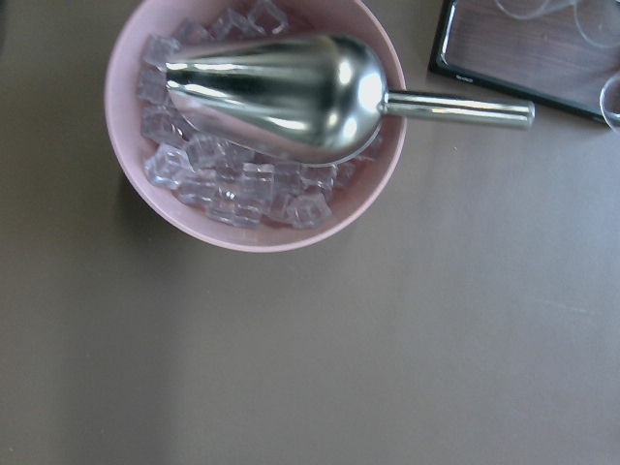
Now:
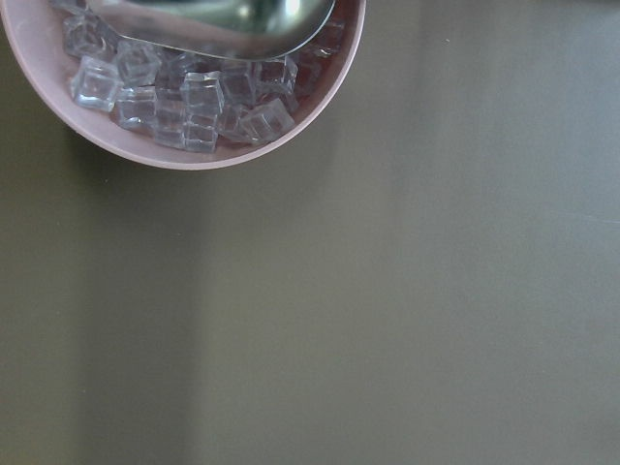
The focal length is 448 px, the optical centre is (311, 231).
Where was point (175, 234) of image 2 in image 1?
[208, 292]
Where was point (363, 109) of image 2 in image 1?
[381, 198]
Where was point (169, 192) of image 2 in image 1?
[206, 254]
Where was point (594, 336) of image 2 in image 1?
[558, 408]
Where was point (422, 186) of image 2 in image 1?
[425, 267]
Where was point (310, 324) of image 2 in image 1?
[318, 381]
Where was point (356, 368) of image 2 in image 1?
[355, 424]
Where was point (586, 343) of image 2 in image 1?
[551, 414]
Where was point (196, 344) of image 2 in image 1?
[215, 393]
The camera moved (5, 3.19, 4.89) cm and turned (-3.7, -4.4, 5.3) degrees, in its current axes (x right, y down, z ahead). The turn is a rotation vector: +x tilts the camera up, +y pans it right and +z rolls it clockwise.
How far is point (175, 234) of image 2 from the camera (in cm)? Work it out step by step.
In image 1: (208, 292)
Lens distortion: small
Corrected for the turn = (208, 292) rotated by (3.7, 4.4, -5.3) degrees = (249, 270)
Disparity in x = 249 - 175 = 74 px
Pixels from centre = 249 - 311 = -62 px
Depth = (focal length * move right - pixels from centre * move ahead) / disparity = (448 * 5 - (-62) * 4.89) / 74 = (2240 - (-303.18)) / 74 = 2543.18 / 74 = 34.4 cm
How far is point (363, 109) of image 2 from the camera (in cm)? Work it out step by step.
In image 1: (381, 198)
Lens distortion: small
Corrected for the turn = (381, 198) rotated by (3.7, 4.4, -5.3) degrees = (413, 160)
Disparity in y = 160 - 109 = 51 px
Pixels from centre = 160 - 231 = -71 px
Depth = (focal length * move down - pixels from centre * move ahead) / disparity = (448 * 3.19 - (-71) * 4.89) / 51 = (1429.12 - (-347.19)) / 51 = 1776.31 / 51 = 34.8 cm
